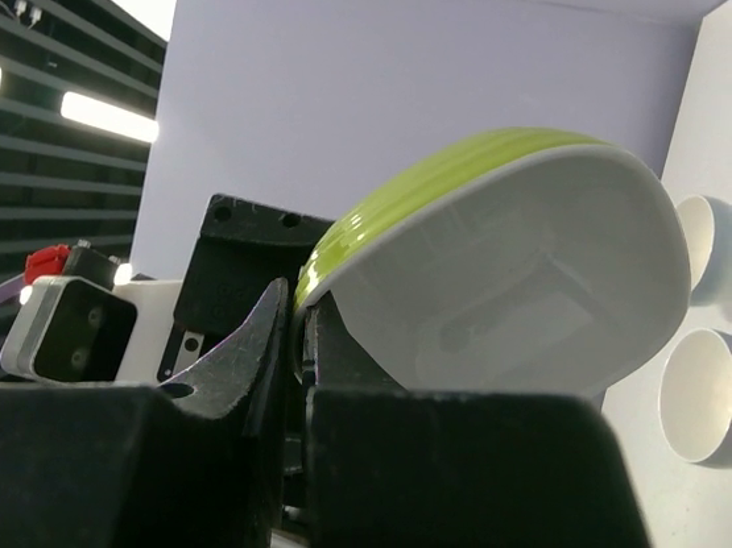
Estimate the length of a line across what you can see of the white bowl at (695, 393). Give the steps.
True span ~ 11.6 cm
Edge pixels: (695, 329), (695, 461)
Apparent span = 461 - 329 = 132 px
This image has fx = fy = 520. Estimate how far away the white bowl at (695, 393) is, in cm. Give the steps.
Depth = focal length * true span / apparent span = 520 * 11.6 / 132 = 45.7 cm
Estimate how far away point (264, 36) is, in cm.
92.2
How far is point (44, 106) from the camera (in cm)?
223.7
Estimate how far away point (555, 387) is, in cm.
17.0
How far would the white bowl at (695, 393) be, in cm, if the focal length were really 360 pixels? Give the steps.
Depth = focal length * true span / apparent span = 360 * 11.6 / 132 = 31.6 cm
